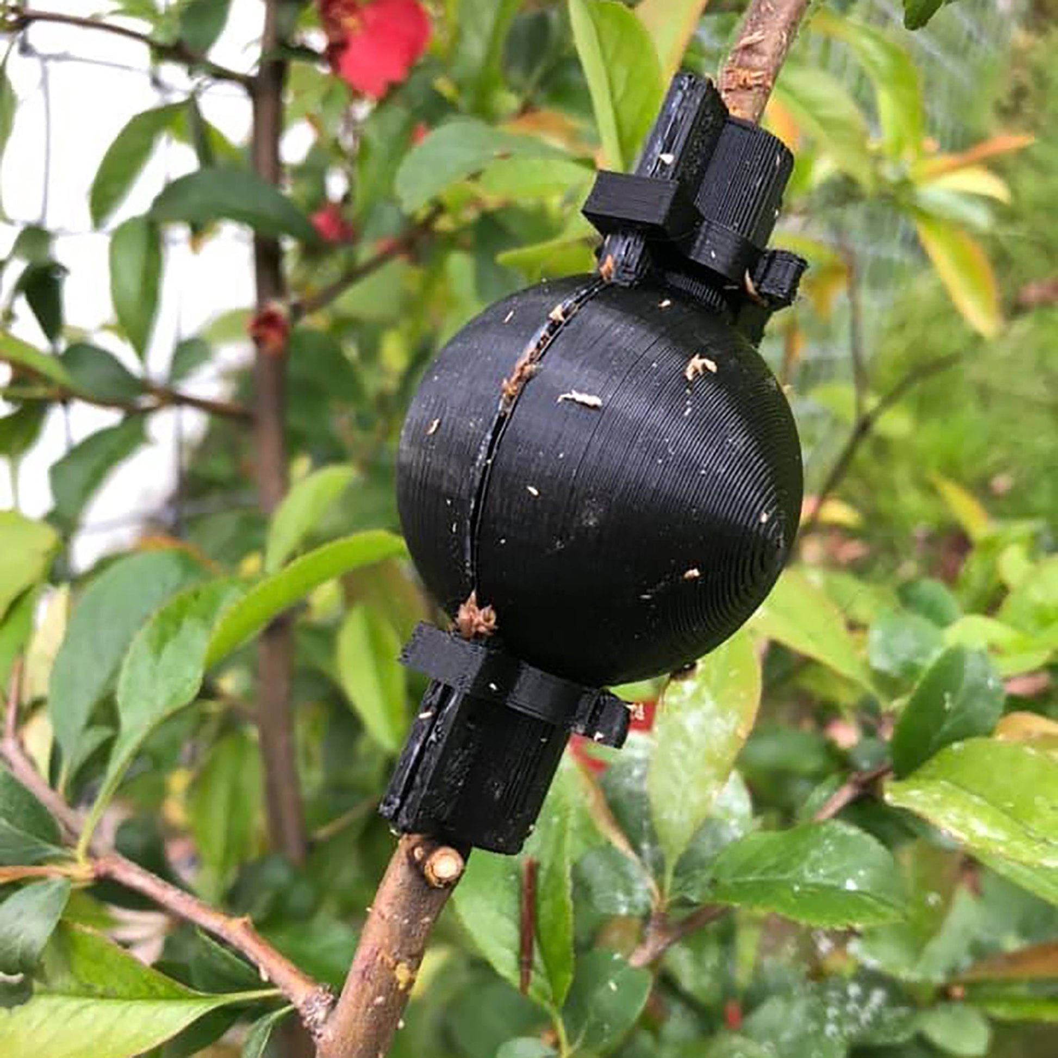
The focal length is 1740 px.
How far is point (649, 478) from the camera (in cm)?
21.1
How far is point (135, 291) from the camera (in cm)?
38.0
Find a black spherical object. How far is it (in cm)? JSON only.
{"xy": [601, 476], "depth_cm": 21.1}
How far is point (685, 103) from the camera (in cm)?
22.2
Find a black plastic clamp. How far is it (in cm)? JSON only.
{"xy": [701, 210], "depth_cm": 22.6}
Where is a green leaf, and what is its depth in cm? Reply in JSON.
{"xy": [160, 675], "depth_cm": 29.3}
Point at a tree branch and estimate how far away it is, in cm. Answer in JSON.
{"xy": [228, 931], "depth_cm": 25.5}
